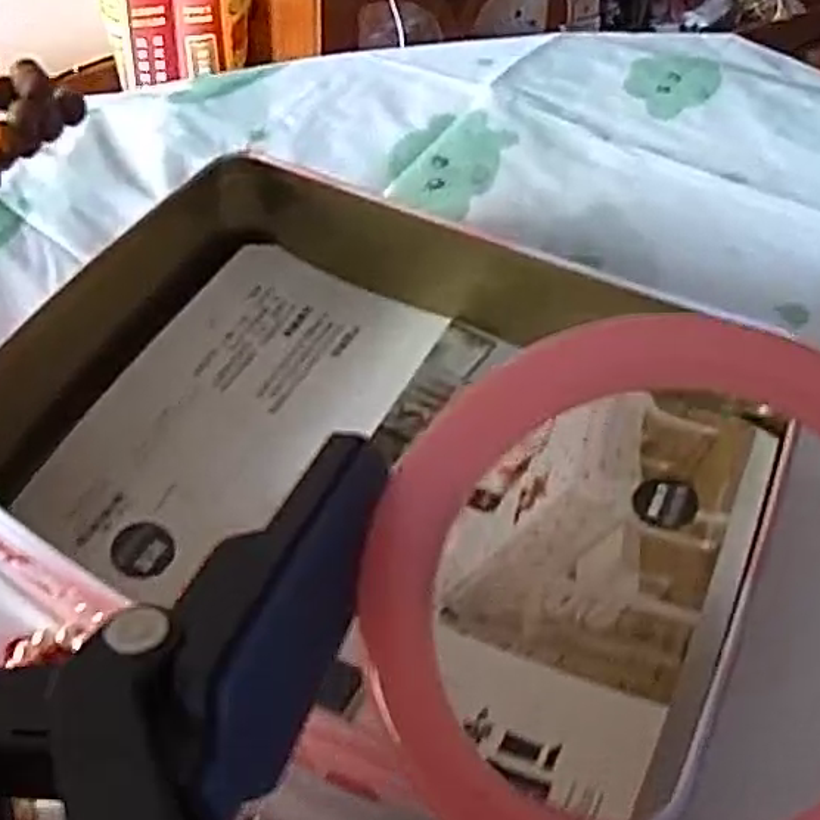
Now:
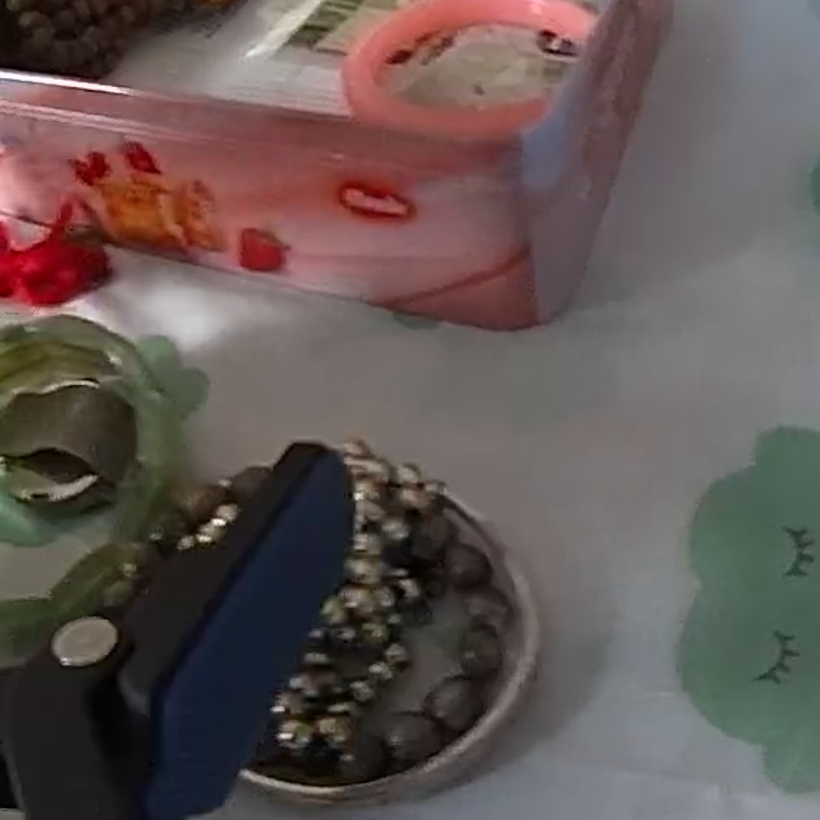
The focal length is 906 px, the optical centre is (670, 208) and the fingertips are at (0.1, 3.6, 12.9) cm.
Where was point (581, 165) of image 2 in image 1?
[684, 724]
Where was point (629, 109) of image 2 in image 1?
[735, 658]
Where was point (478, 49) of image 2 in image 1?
[573, 506]
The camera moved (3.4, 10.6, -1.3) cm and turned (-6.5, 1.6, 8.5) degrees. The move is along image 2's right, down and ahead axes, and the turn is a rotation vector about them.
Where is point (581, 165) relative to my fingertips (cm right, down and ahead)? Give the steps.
Match in image 1: (684, 724)
Lens distortion: too large to triangulate
Depth ≈ 18.9 cm
Right of the camera = (x - centre x) * depth / focal length = (581 - 670) * 18.9 / 906 = -1.9 cm
Down from the camera = (y - centre y) * depth / focal length = (165 - 208) * 18.9 / 906 = -0.9 cm
From the fingertips = (right, down, depth) - fingertips = (-1.9, -0.9, 18.9) - (0.1, 3.6, 12.9) = (-2.0, -4.5, 6.0) cm
Between the fingers? no
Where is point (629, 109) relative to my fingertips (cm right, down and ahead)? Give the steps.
Match in image 1: (735, 658)
Lens distortion: significant, but it mostly cancels in the depth
Without the rotation = (735, 658) rotated by (6.5, -1.6, -8.5) degrees = (762, 524)
Parallax in y = 524 - 109 = 415 px
Pixels from centre = 524 - 208 = 316 px
Depth = (focal length * move down - pixels from centre * move ahead) / parallax = (906 * 10.6 - 316 * (-1.3)) / 415 = (9603.6 - (-410.8)) / 415 = 10014.4 / 415 = 24.1 cm
Right of the camera = (x - centre x) * depth / focal length = (629 - 670) * 24.1 / 906 = -1.1 cm
Down from the camera = (y - centre y) * depth / focal length = (109 - 208) * 24.1 / 906 = -2.6 cm
From the fingertips = (right, down, depth) - fingertips = (-1.1, -2.6, 24.1) - (0.1, 3.6, 12.9) = (-1.2, -6.2, 11.2) cm
Between the fingers? no
